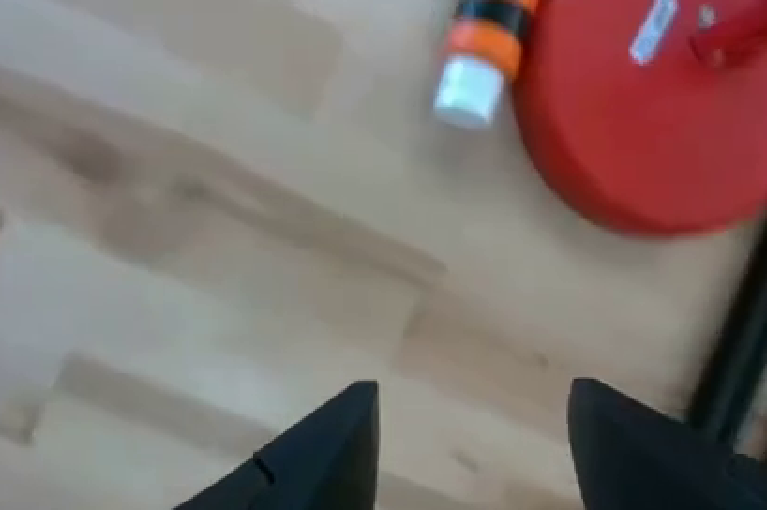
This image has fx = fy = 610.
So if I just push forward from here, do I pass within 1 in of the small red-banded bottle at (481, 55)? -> No.
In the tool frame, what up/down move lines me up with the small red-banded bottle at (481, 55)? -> Up by 2.5 in.
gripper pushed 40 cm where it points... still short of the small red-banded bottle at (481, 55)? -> No.
